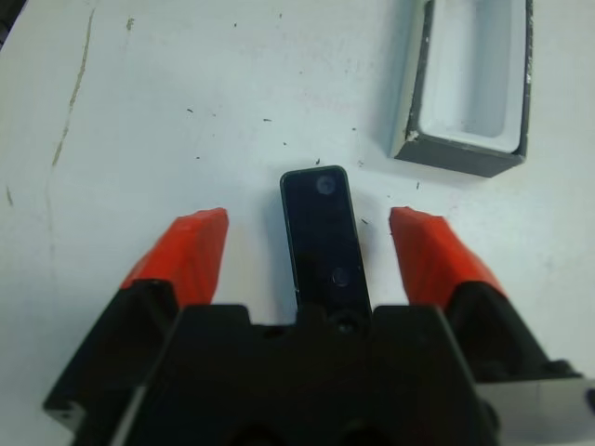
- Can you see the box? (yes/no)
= Yes.
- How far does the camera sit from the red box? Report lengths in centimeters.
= Not in frame.
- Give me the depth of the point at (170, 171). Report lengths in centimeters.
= 12.4
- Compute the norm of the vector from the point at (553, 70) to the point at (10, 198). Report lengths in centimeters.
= 26.8
